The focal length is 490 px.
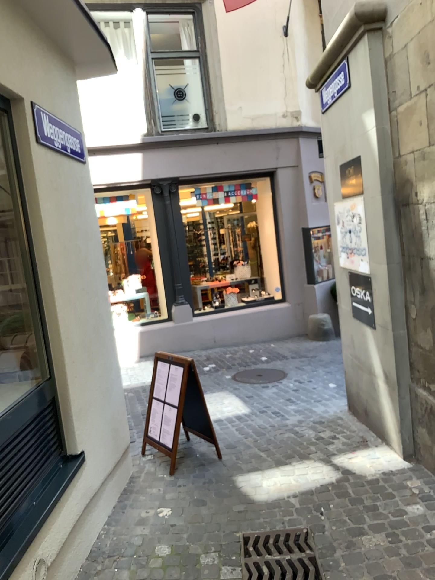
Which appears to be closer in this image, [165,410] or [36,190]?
[36,190]

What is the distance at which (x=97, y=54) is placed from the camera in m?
3.22

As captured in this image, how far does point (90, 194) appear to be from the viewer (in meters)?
3.48

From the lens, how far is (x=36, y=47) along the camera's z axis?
106 inches

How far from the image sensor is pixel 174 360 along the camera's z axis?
156 inches

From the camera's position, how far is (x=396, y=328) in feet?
11.0

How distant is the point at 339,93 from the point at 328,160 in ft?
2.11

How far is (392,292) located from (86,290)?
2042 millimetres

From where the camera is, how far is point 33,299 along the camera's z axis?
8.48ft

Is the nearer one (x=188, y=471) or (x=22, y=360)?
(x=22, y=360)

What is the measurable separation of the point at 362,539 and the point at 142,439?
1971 mm

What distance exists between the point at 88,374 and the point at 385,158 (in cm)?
230

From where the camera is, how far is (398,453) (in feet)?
11.4

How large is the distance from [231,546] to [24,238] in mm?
1967

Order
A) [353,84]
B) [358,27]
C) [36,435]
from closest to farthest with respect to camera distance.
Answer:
[36,435] → [358,27] → [353,84]

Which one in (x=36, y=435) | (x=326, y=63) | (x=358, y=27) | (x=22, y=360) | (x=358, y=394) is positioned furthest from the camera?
(x=358, y=394)

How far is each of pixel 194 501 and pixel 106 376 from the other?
1010 mm

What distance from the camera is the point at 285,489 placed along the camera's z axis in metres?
3.18

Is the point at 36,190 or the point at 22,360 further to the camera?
the point at 22,360

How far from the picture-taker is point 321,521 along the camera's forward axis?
275 centimetres

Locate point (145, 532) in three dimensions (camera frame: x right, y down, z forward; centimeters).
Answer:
(-42, 140, 279)

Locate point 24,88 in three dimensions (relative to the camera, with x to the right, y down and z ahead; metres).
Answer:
(-1.00, -1.03, 2.51)

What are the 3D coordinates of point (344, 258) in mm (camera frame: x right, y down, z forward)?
(1043, -248, 4027)
